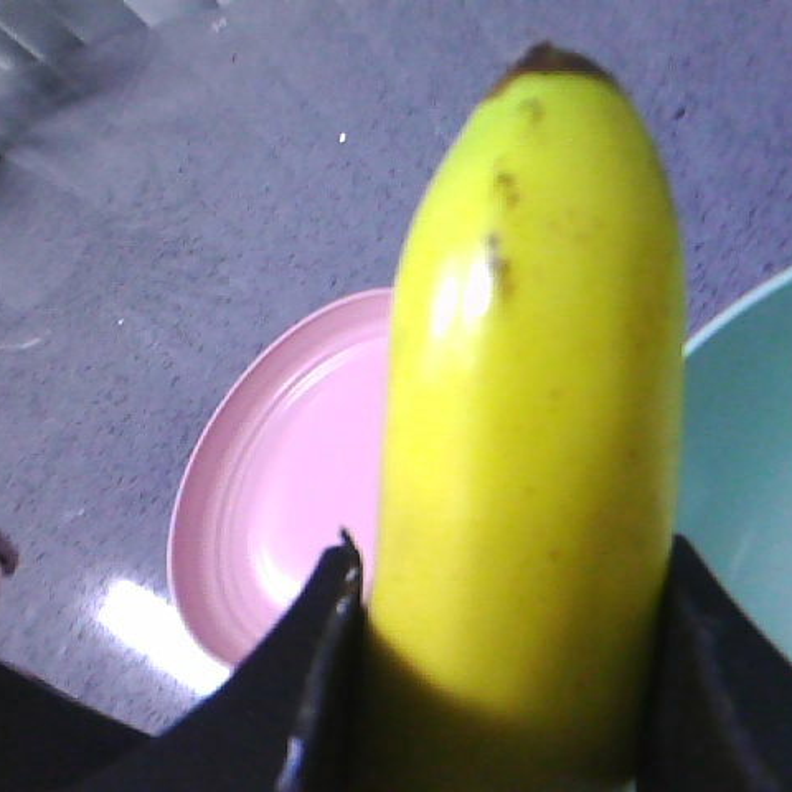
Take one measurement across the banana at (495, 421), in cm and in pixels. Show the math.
Physical size: about 3.2 cm
Opposite edges: (388, 412), (679, 437)
Size in pixels = sqrt((679 - 388)^2 + (437 - 412)^2) = 292 px
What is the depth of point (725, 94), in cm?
40.6
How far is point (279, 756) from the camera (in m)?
0.067
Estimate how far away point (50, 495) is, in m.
0.567
